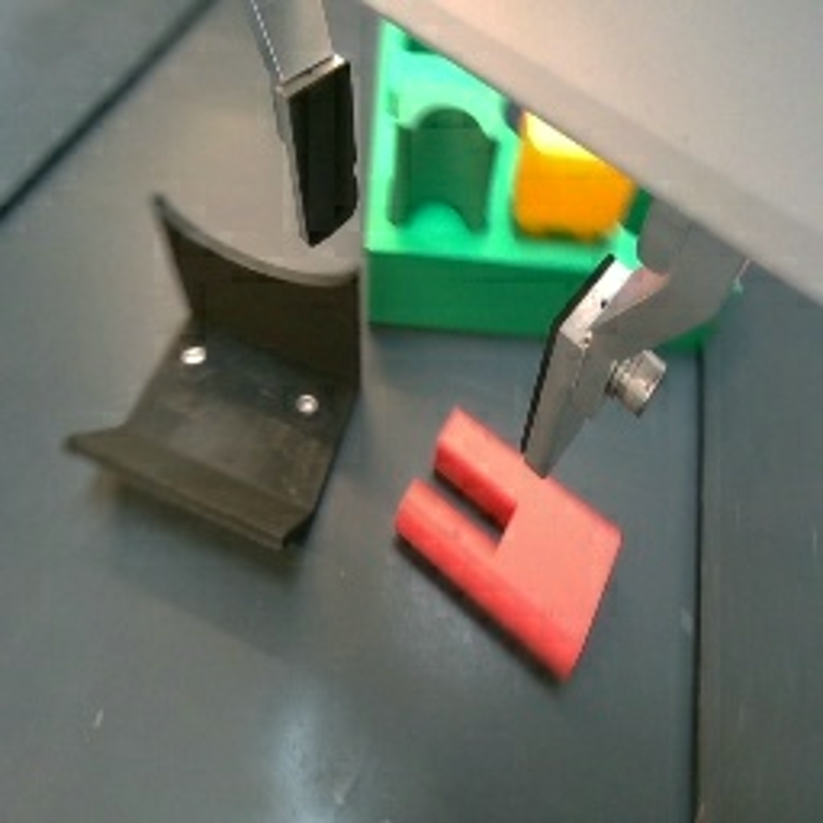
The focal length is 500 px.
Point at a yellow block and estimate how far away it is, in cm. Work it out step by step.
Location: (560, 188)
Edges: (519, 166), (610, 227)
Span in pixels = sqrt((610 - 519)**2 + (227 - 166)**2) = 110 px
Physical span ~ 6.2 cm
Depth = focal length * physical span / span in pixels = 500 * 6.2 / 110 = 28.2 cm
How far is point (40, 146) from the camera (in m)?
0.383
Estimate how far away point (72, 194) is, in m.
0.379
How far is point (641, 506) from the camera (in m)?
0.291
